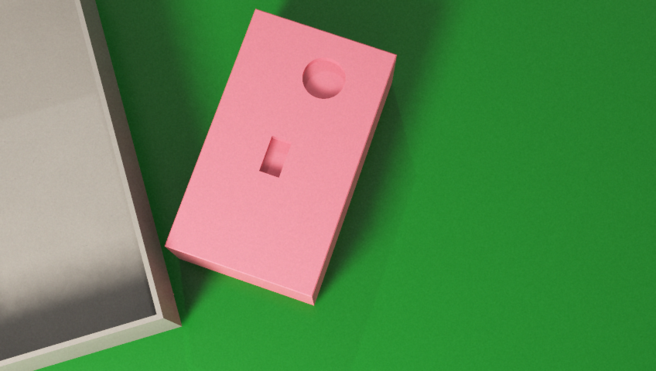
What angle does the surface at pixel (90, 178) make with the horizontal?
0 degrees
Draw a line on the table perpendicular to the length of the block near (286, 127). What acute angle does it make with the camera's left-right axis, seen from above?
21 degrees
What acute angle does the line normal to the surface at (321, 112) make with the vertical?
0 degrees
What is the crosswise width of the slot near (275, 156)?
1.0 centimeters
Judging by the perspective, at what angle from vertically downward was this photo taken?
12 degrees
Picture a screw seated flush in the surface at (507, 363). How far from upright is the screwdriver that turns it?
0 degrees
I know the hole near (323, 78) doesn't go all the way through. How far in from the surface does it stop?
0.5 centimeters
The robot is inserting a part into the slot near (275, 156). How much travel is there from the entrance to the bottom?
0.5 centimeters
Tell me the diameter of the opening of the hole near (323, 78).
2.1 centimeters
